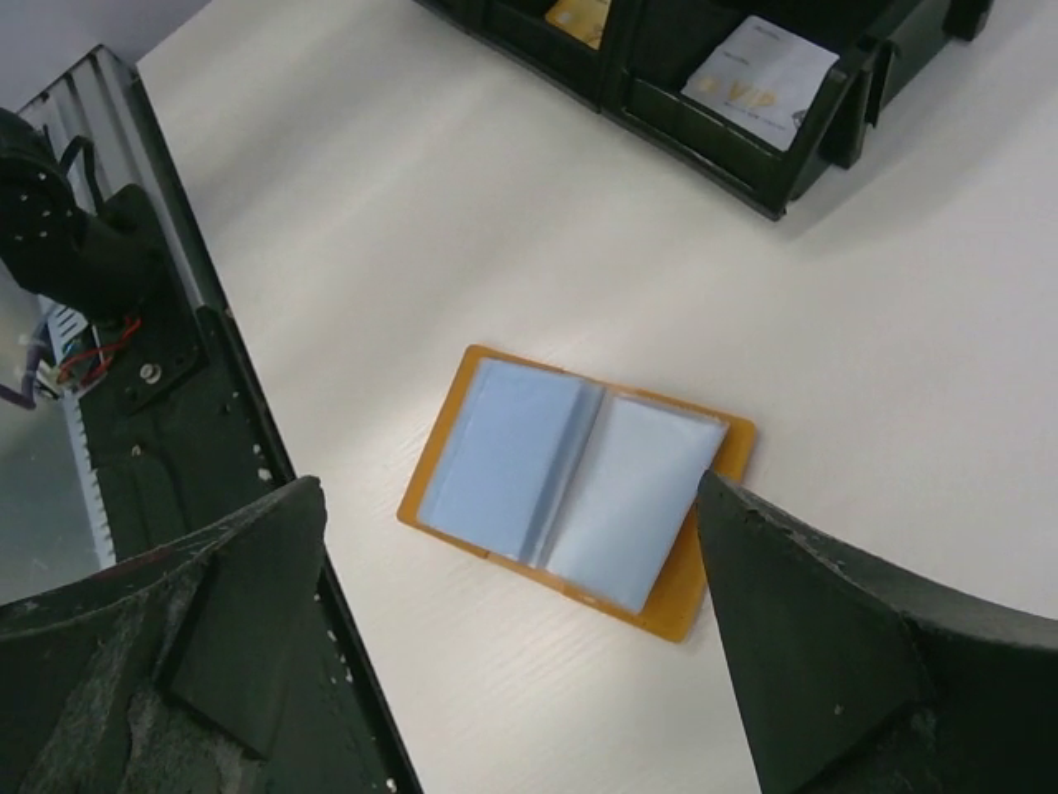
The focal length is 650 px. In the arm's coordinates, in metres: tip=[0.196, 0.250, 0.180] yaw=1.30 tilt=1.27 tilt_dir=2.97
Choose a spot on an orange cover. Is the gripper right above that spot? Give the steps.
Orange cover: at (678, 594)
Going straight down, the gripper lands at: (625, 571)
Gap right in the image ≈ 0.021 m
Gap up in the image ≈ -0.010 m
Image right, in the arm's axes = (cos(yaw), sin(yaw)) = (cos(1.30), sin(1.30)) = (0.267, 0.964)
Image up, in the arm's axes = (-sin(yaw), cos(yaw)) = (-0.964, 0.267)
Move = gap right × image right + gap up × image up = 0.021 × (0.267, 0.964) + (-0.010) × (-0.964, 0.267) = (0.015, 0.018) m
New position = tip + move = (0.196, 0.250) + (0.015, 0.018) = (0.211, 0.268) m
Length of the move = √(0.015² + 0.018²) = 0.023 m
Lined up (within 0.02 m)? 0.023 ≥ 0.02, so no
